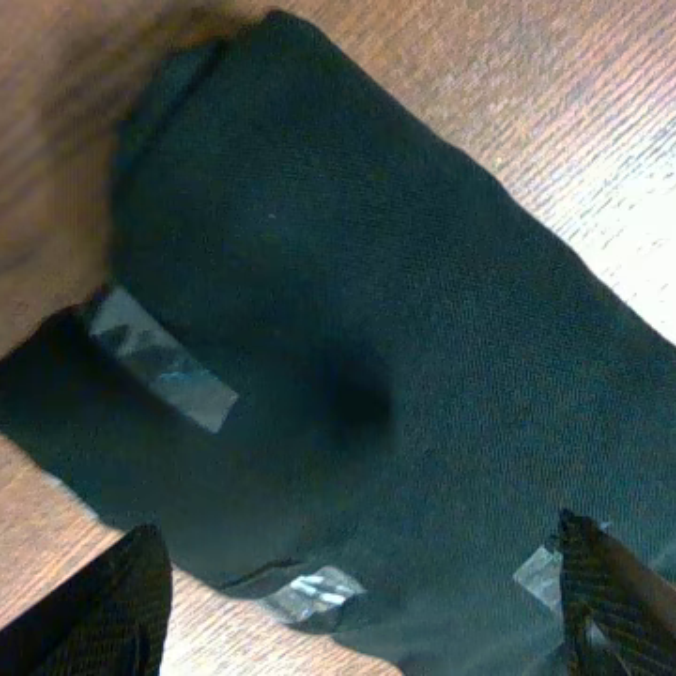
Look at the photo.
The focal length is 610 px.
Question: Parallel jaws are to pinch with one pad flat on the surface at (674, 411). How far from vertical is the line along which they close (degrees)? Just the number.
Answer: 21

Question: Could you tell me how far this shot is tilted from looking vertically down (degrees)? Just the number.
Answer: 17

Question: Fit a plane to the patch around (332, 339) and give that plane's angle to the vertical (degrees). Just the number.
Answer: 87

